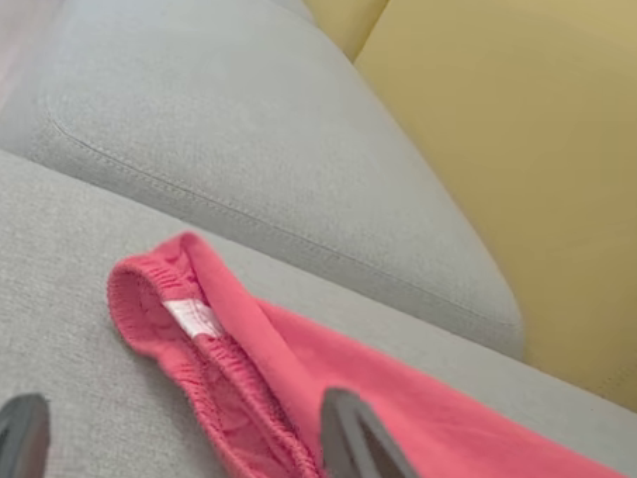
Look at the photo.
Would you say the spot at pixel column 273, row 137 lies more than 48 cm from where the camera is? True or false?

true

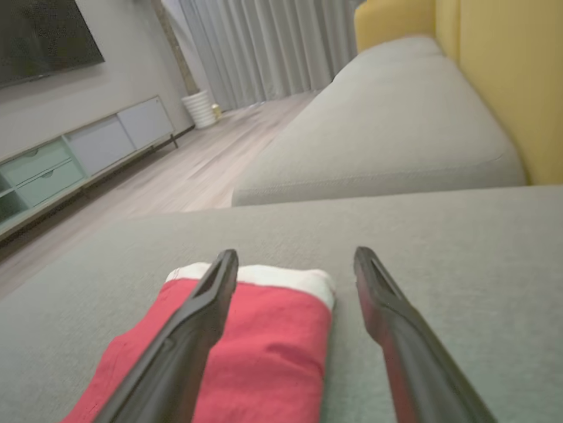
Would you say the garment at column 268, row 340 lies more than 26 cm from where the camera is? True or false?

false

